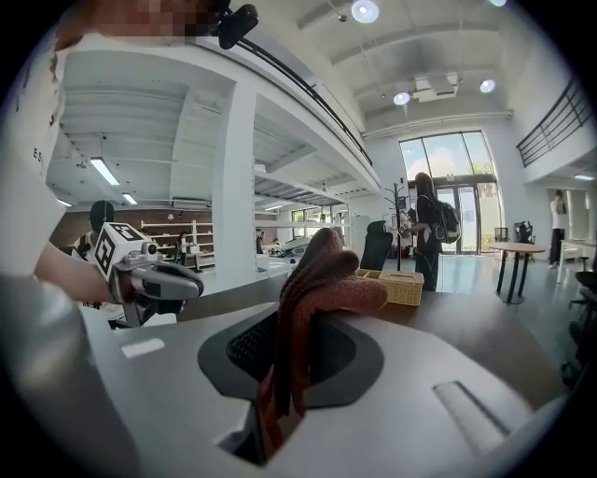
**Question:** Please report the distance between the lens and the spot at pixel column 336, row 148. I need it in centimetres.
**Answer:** 215.4

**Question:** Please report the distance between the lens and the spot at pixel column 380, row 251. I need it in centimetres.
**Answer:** 147.9

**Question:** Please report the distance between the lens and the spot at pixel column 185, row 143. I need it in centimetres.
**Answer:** 179.2

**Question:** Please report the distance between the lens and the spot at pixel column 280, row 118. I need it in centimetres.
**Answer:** 139.6

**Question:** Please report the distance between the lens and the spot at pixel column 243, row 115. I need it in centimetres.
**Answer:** 90.7

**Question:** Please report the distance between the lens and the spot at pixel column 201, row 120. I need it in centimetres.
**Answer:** 144.0

